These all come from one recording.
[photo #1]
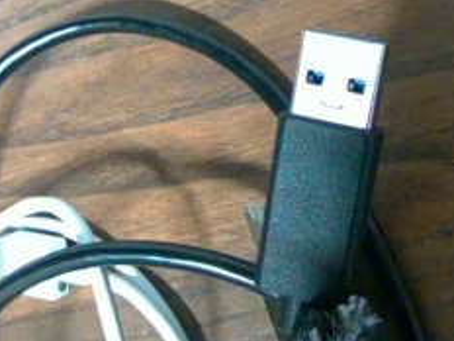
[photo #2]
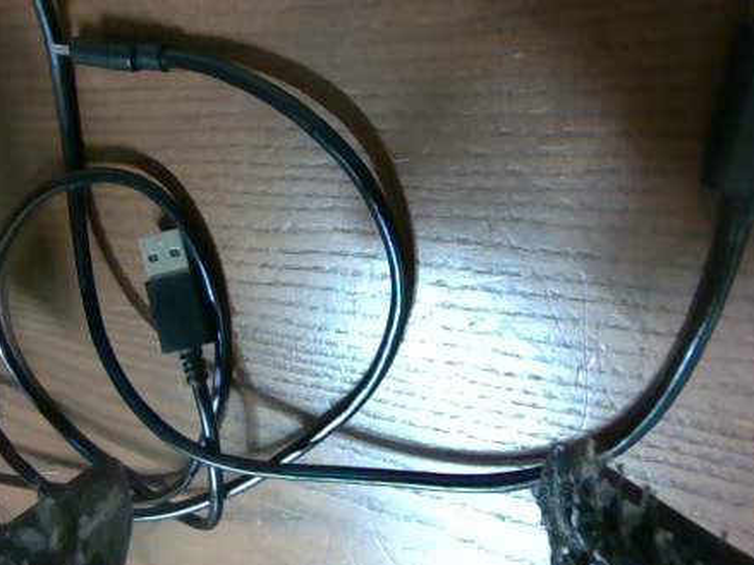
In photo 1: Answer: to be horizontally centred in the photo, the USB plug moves left.
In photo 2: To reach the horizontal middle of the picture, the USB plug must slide right.
